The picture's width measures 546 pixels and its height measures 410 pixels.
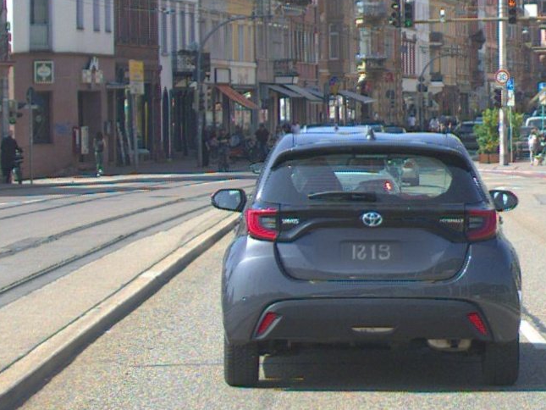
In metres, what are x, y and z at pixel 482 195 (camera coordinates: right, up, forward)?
(1.19, 0.06, 16.40)

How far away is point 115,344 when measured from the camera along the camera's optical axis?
65.0ft

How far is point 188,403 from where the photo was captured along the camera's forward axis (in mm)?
16034

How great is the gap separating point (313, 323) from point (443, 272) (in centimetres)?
79

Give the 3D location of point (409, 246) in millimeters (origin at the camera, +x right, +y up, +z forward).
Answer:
(768, -237, 16366)

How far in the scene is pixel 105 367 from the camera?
1841cm

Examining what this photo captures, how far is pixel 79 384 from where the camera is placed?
1717cm

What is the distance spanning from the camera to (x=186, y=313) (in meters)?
23.8

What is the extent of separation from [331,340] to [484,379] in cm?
138

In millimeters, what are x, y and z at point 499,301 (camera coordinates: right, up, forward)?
(1276, -540, 16294)

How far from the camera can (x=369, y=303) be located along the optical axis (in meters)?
16.3

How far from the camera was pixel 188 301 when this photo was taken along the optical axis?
25.1m

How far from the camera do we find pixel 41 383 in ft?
53.0

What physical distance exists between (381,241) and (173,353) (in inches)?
133

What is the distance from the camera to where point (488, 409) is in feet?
51.4
